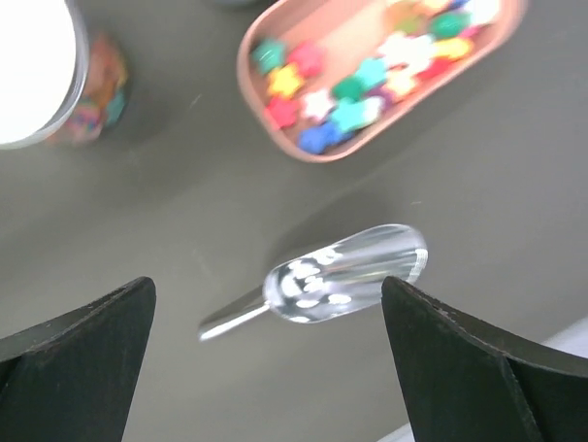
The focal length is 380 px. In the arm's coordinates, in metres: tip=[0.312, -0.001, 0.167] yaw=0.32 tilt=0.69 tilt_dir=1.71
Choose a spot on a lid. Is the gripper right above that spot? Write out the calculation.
Lid: at (21, 43)
Going straight down, the gripper lands at: (240, 223)
Error right in the picture ≈ -0.103 m
Error up in the picture ≈ 0.098 m
Picture right, in the arm's axes = (cos(yaw), sin(yaw)) = (cos(0.32), sin(0.32)) = (0.949, 0.315)
Picture up, in the arm's axes = (-sin(yaw), cos(yaw)) = (-0.315, 0.949)
Move = error right · picture right + error up · picture up = -0.103 · (0.949, 0.315) + 0.098 · (-0.315, 0.949) = (-0.129, 0.061) m
Goal = tip + move = (0.312, -0.001) + (-0.129, 0.061) = (0.183, 0.060) m
Distance to move = √((-0.129)² + 0.061²) = 0.143 m
Lined up (within 0.02 m)? 0.143 ≥ 0.02, so no
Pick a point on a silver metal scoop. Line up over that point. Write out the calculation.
Silver metal scoop: at (332, 282)
Going straight down, the gripper lands at: (240, 223)
Error right in the picture ≈ 0.062 m
Error up in the picture ≈ -0.035 m
Picture right, in the arm's axes = (cos(yaw), sin(yaw)) = (cos(0.32), sin(0.32)) = (0.949, 0.315)
Picture up, in the arm's axes = (-sin(yaw), cos(yaw)) = (-0.315, 0.949)
Move = error right · picture right + error up · picture up = 0.062 · (0.949, 0.315) + (-0.035) · (-0.315, 0.949) = (0.070, -0.014) m
Goal = tip + move = (0.312, -0.001) + (0.070, -0.014) = (0.382, -0.015) m
Distance to move = √(0.070² + (-0.014)²) = 0.071 m
Lined up before moving (within 0.02 m)? 0.071 ≥ 0.02, so no
